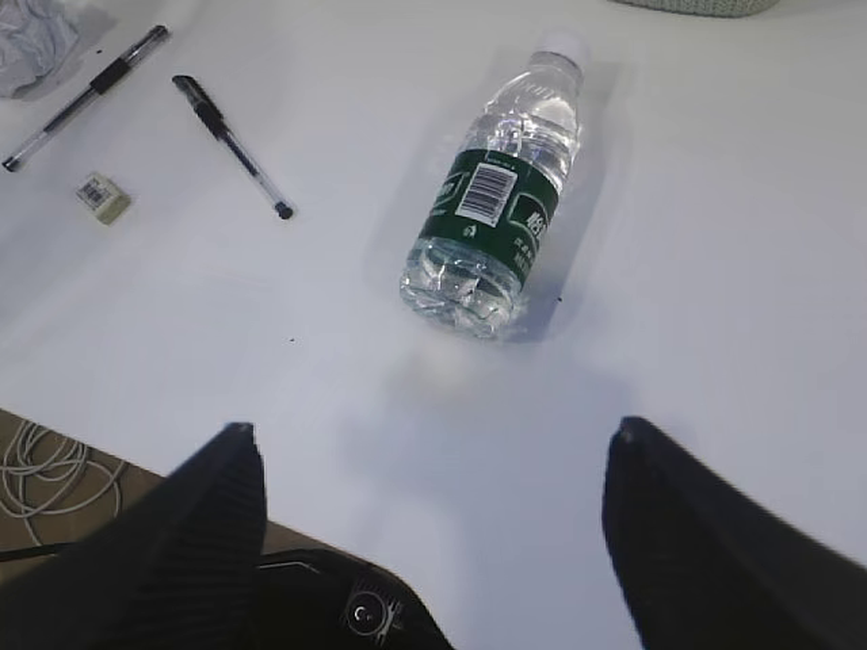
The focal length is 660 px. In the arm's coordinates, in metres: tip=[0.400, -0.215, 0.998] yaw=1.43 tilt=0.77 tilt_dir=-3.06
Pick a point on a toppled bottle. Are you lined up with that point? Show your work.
Toppled bottle: pixel (493, 190)
Where the gripper would land, going straight down: (519, 486)
Error right in the picture ≈ 0.000 m
Error up in the picture ≈ 0.138 m
Picture right, in the arm's axes = (cos(yaw), sin(yaw)) = (cos(1.43), sin(1.43)) = (0.140, 0.990)
Picture up, in the arm's axes = (-sin(yaw), cos(yaw)) = (-0.990, 0.140)
Move = error right × picture right + error up × picture up = 0.000 × (0.140, 0.990) + 0.138 × (-0.990, 0.140) = (-0.137, 0.019) m
Target = tip + move = (0.400, -0.215) + (-0.137, 0.019) = (0.263, -0.196) m
Length of the move = √((-0.137)² + 0.019²) = 0.138 m
Lined up (within 0.02 m)? 0.138 ≥ 0.02, so no
